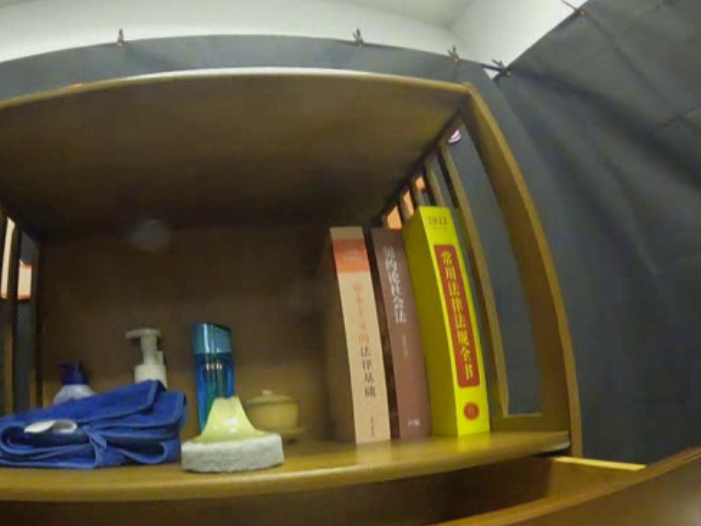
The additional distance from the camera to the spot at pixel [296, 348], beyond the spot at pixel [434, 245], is 14.8 cm.
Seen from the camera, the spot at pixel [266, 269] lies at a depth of 71.5 cm.
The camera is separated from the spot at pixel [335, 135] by 53.3 cm.
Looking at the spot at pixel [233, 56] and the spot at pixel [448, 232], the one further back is the spot at pixel [233, 56].
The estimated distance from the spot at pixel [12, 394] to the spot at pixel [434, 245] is 54.8 cm.
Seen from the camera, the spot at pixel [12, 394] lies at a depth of 44.6 cm.
